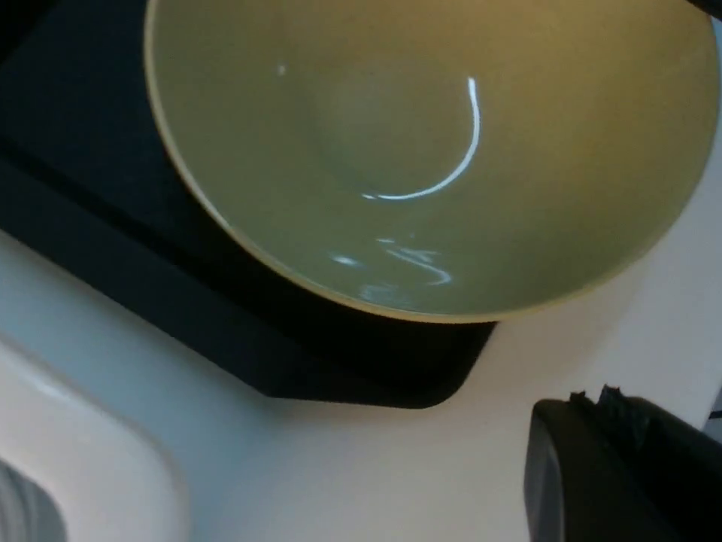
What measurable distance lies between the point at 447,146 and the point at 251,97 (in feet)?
0.32

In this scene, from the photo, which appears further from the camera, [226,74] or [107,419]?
[226,74]

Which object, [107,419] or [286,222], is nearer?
[107,419]

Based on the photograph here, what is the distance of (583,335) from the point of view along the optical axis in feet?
1.07

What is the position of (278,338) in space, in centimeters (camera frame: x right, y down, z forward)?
(-3.4, 2.8, 27.5)

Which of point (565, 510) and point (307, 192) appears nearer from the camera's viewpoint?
point (565, 510)

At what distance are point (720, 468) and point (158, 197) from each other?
26.1 cm

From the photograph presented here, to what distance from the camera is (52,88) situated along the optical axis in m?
0.31

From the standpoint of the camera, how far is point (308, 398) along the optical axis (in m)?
0.28

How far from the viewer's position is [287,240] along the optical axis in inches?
9.99

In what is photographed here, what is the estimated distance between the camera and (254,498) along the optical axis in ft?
0.92

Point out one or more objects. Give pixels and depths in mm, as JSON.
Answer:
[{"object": "black tray", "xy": [74, 189], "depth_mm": 300}, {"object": "tan bowl", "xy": [420, 142], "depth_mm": 327}]

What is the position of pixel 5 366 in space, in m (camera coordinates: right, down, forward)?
(-0.078, 0.021, 0.148)

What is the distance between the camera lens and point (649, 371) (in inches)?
12.82

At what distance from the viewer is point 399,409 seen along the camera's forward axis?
0.30 metres

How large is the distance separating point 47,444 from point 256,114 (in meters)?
0.18

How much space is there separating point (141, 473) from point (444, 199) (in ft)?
0.67

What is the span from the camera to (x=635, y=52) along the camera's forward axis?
299mm
